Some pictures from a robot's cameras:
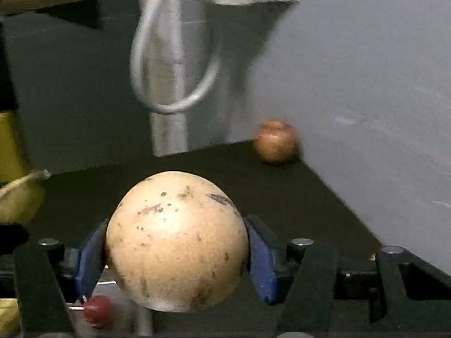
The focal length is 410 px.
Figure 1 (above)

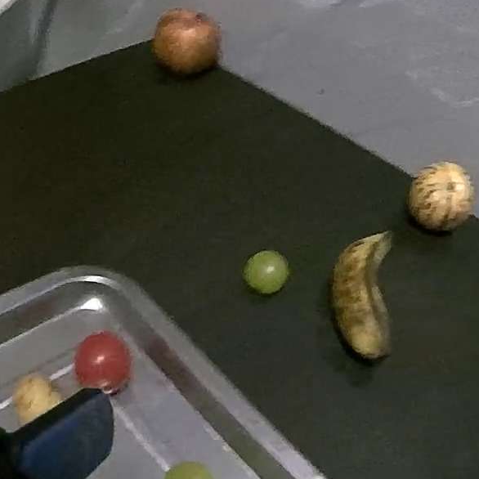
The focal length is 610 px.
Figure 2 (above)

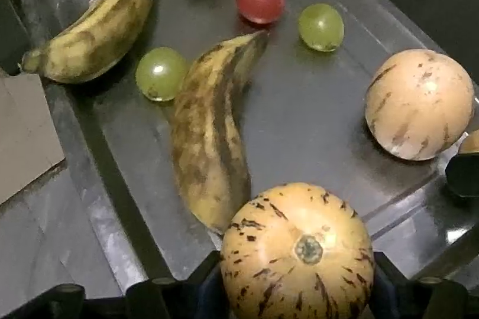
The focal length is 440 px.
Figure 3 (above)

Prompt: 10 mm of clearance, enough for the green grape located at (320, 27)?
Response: no

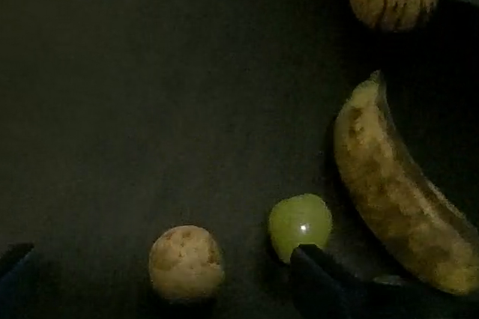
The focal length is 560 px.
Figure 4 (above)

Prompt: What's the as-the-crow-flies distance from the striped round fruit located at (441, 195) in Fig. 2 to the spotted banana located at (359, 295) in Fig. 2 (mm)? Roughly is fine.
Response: Close to 130 mm.

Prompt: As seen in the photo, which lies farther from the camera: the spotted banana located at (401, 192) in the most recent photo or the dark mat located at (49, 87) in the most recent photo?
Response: That's the dark mat.

